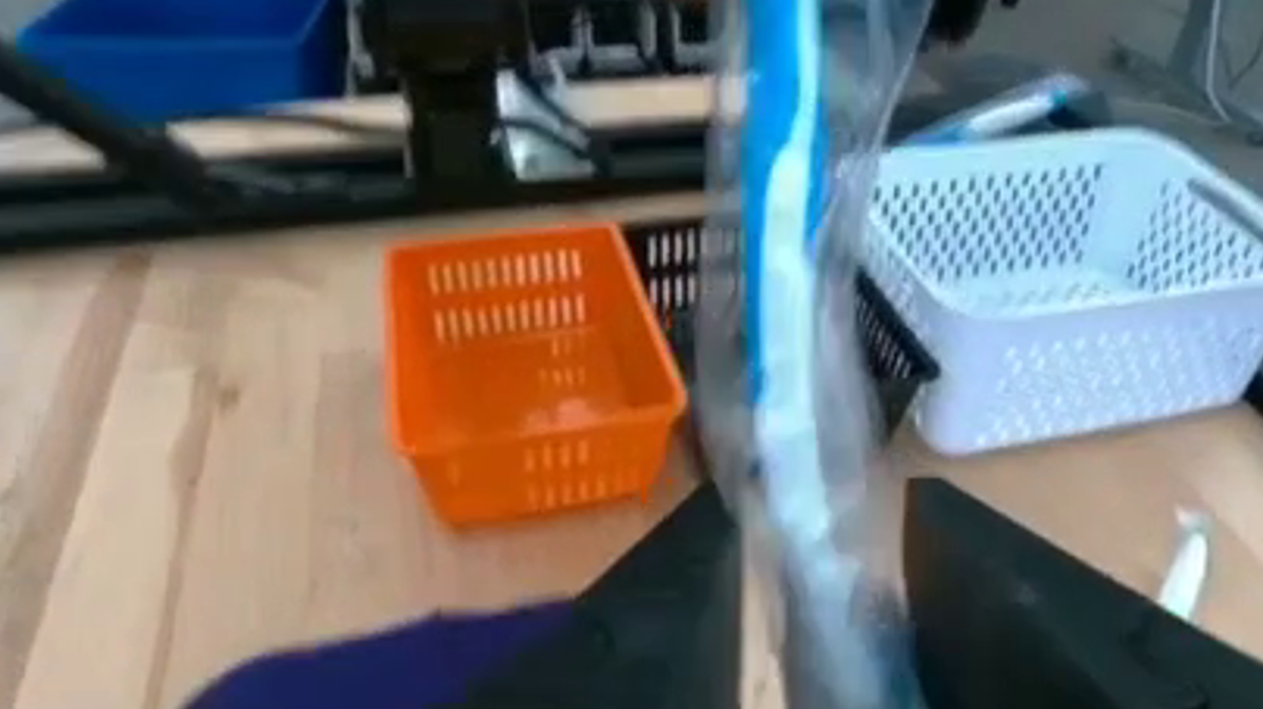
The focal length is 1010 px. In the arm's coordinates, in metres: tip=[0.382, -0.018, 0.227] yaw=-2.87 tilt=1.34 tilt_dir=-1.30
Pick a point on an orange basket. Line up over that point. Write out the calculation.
Orange basket: at (539, 398)
Where the gripper would land: below the picture
Error right in the picture ≈ -0.096 m
Error up in the picture ≈ 0.306 m
Picture right, in the arm's axes = (cos(yaw), sin(yaw)) = (cos(-2.87), sin(-2.87)) = (-0.963, -0.268)
Picture up, in the arm's axes = (-sin(yaw), cos(yaw)) = (0.268, -0.963)
Move = error right × picture right + error up × picture up = -0.096 × (-0.963, -0.268) + 0.306 × (0.268, -0.963) = (0.174, -0.269) m
Target = tip + move = (0.382, -0.018) + (0.174, -0.269) = (0.556, -0.287) m
Distance to move = √(0.174² + (-0.269)²) = 0.320 m
Lined up before moving (within 0.02 m)? 0.320 ≥ 0.02, so no
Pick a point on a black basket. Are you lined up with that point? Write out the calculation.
Black basket: at (664, 242)
Where the gripper would land: below the picture
Error right in the picture ≈ -0.039 m
Error up in the picture ≈ 0.381 m
Picture right, in the arm's axes = (cos(yaw), sin(yaw)) = (cos(-2.87), sin(-2.87)) = (-0.963, -0.268)
Picture up, in the arm's axes = (-sin(yaw), cos(yaw)) = (0.268, -0.963)
Move = error right × picture right + error up × picture up = -0.039 × (-0.963, -0.268) + 0.381 × (0.268, -0.963) = (0.140, -0.356) m
Target = tip + move = (0.382, -0.018) + (0.140, -0.356) = (0.522, -0.374) m
Distance to move = √(0.140² + (-0.356)²) = 0.383 m
Lined up (within 0.02 m)? 0.383 ≥ 0.02, so no
